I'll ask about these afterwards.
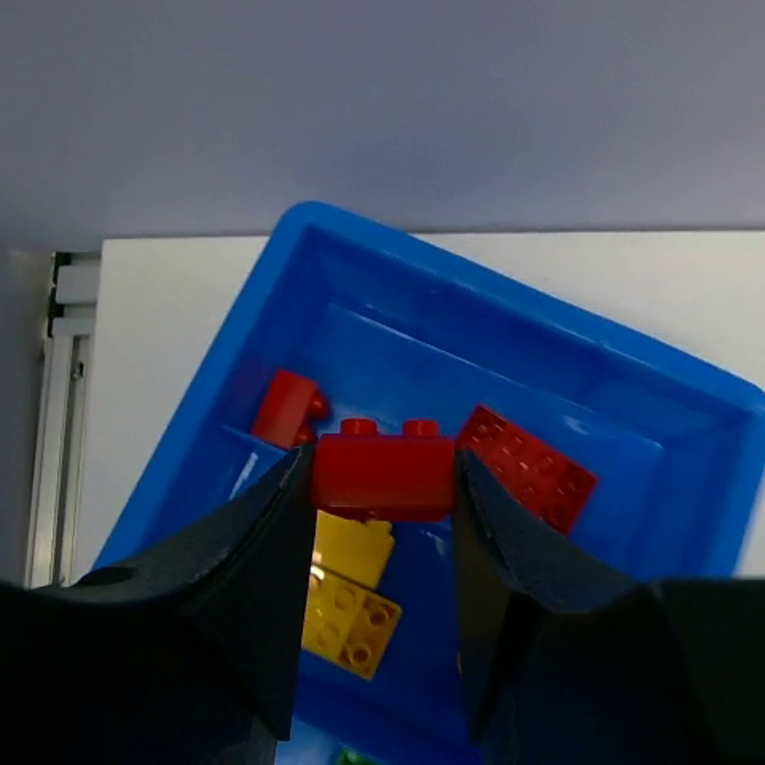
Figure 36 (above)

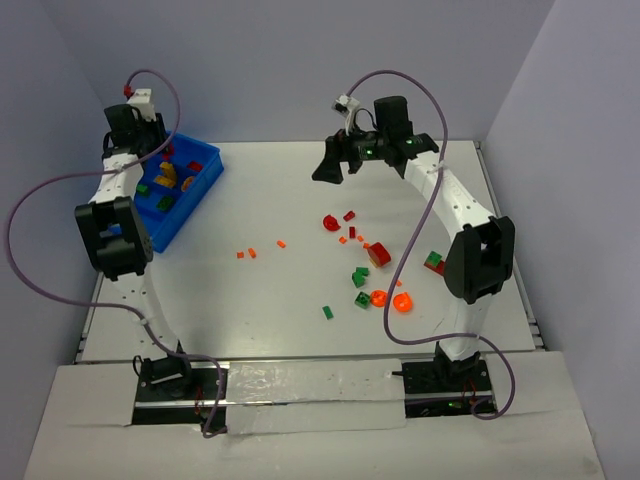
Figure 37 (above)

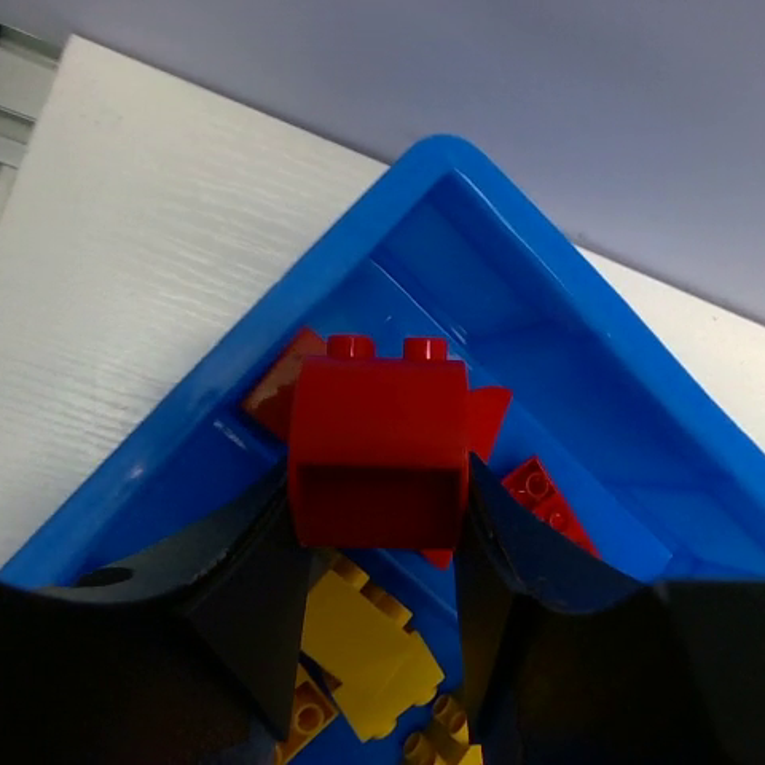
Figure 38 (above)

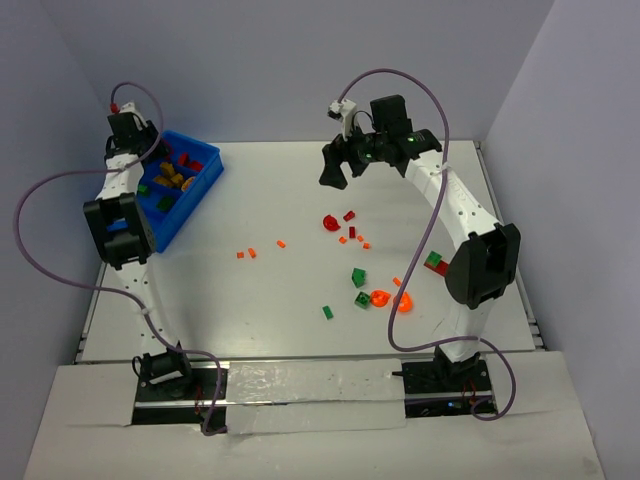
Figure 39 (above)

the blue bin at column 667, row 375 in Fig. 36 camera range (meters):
0.227
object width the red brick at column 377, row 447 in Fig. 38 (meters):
0.033
